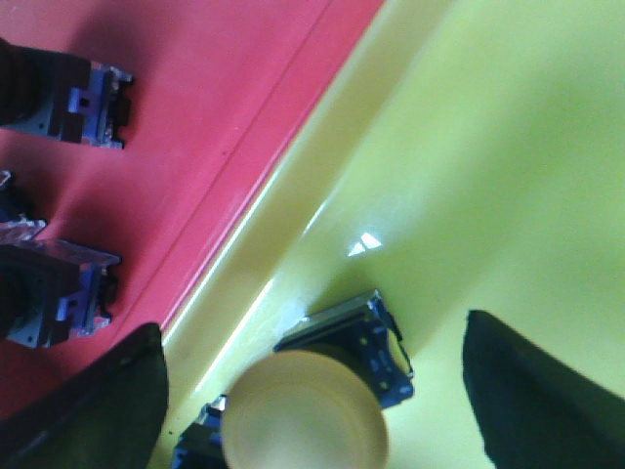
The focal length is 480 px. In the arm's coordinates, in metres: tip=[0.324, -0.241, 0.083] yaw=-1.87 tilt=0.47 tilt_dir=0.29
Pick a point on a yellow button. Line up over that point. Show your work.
Yellow button: pixel (308, 415)
Spot straight below the gripper: (318, 354)
Error right in the picture ≈ 0.003 m
Error up in the picture ≈ -0.007 m
Picture right, in the arm's axes = (cos(yaw), sin(yaw)) = (cos(-1.87), sin(-1.87)) = (-0.295, -0.956)
Picture up, in the arm's axes = (-sin(yaw), cos(yaw)) = (0.956, -0.295)
Move = error right × picture right + error up × picture up = 0.003 × (-0.295, -0.956) + (-0.007) × (0.956, -0.295) = (-0.008, -0.001) m
Target = tip + move = (0.324, -0.241) + (-0.008, -0.001) = (0.316, -0.242) m
Distance to move = √((-0.008)² + (-0.001)²) = 0.008 m
Already lined up (within 0.02 m)? 0.008 < 0.02, so yes
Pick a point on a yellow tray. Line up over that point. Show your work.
Yellow tray: pixel (488, 166)
Spot straight below the gripper: (318, 354)
Error right in the picture ≈ 0.045 m
Error up in the picture ≈ 0.050 m
Picture right, in the arm's axes = (cos(yaw), sin(yaw)) = (cos(-1.87), sin(-1.87)) = (-0.295, -0.956)
Picture up, in the arm's axes = (-sin(yaw), cos(yaw)) = (0.956, -0.295)
Move = error right × picture right + error up × picture up = 0.045 × (-0.295, -0.956) + 0.050 × (0.956, -0.295) = (0.035, -0.058) m
Target = tip + move = (0.324, -0.241) + (0.035, -0.058) = (0.359, -0.299) m
Distance to move = √(0.035² + (-0.058)²) = 0.068 m
Already lined up (within 0.02 m)? 0.068 ≥ 0.02, so no
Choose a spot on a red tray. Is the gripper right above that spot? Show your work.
Red tray: pixel (206, 88)
Spot straight below the gripper: (318, 354)
Error right in the picture ≈ -0.055 m
Error up in the picture ≈ 0.086 m
Picture right, in the arm's axes = (cos(yaw), sin(yaw)) = (cos(-1.87), sin(-1.87)) = (-0.295, -0.956)
Picture up, in the arm's axes = (-sin(yaw), cos(yaw)) = (0.956, -0.295)
Move = error right × picture right + error up × picture up = -0.055 × (-0.295, -0.956) + 0.086 × (0.956, -0.295) = (0.098, 0.027) m
Target = tip + move = (0.324, -0.241) + (0.098, 0.027) = (0.422, -0.214) m
Distance to move = √(0.098² + 0.027²) = 0.102 m
Lined up (within 0.02 m)? 0.102 ≥ 0.02, so no
